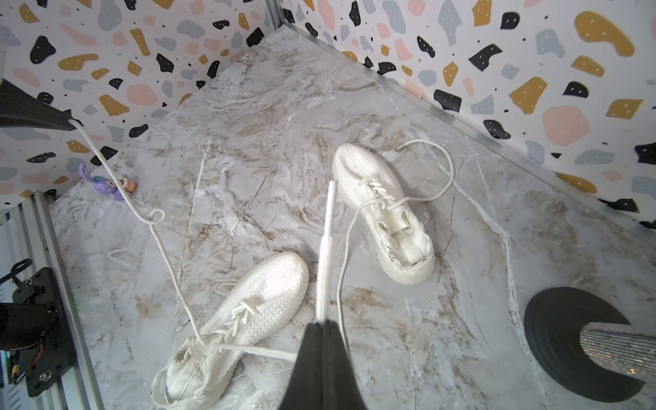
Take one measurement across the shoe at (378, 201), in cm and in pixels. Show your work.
Actual span ≈ 23.9 cm
Endpoints: (344, 143), (424, 279)
Span in pixels = √((424 − 344)² + (279 − 143)²) = 158 px
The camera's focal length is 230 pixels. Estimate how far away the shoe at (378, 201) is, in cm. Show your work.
Distance from the camera = focal length × actual span ÷ span in pixels = 230 × 23.9 ÷ 158 = 34.8 cm
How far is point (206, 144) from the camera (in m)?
0.508
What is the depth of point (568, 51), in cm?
28.3
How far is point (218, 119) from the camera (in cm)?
53.2
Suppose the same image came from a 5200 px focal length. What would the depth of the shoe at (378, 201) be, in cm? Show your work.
Distance from the camera = focal length × actual span ÷ span in pixels = 5200 × 23.9 ÷ 158 = 786.6 cm
